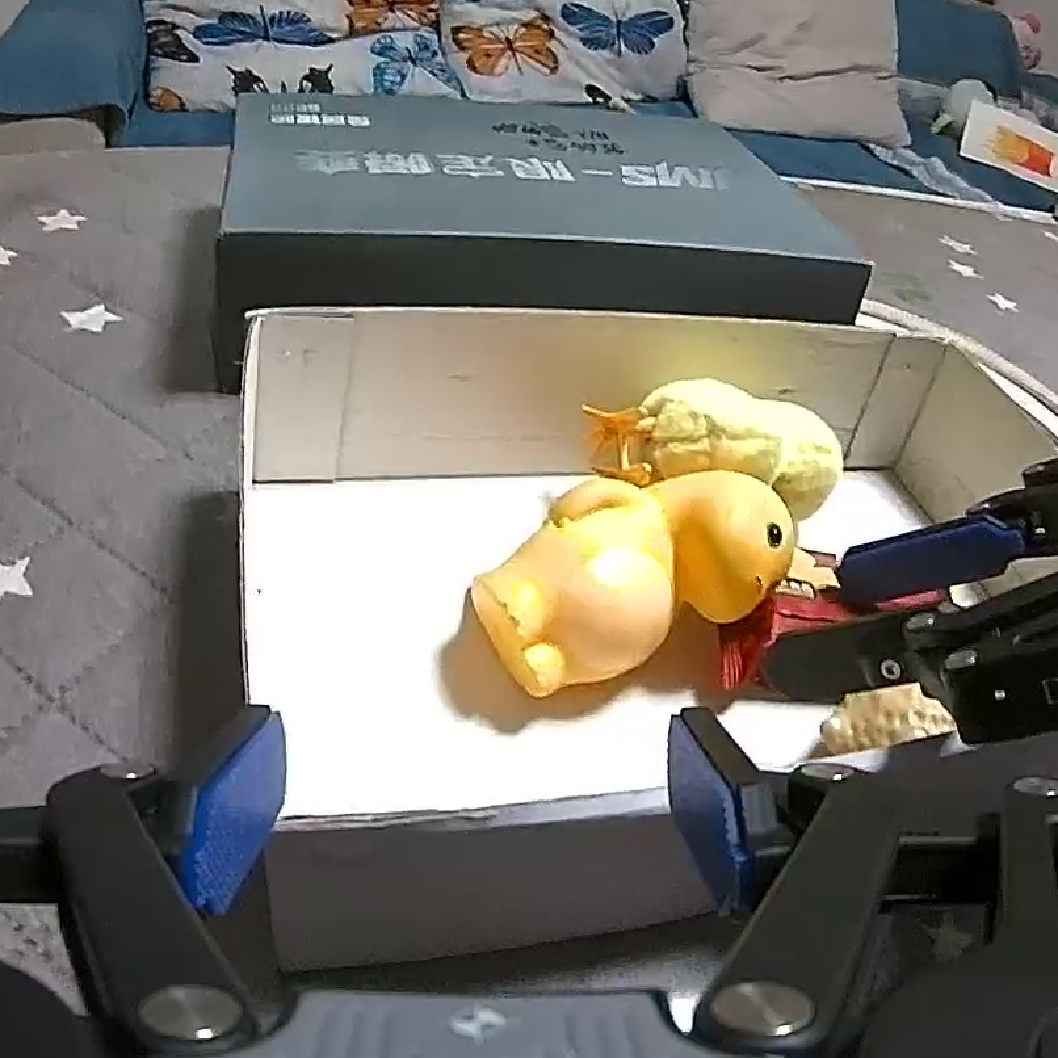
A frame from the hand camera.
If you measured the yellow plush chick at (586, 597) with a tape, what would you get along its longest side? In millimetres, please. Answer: approx. 91 millimetres
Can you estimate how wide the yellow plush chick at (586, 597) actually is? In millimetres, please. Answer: approx. 48 millimetres
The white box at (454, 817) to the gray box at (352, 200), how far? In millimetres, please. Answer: approx. 277 millimetres
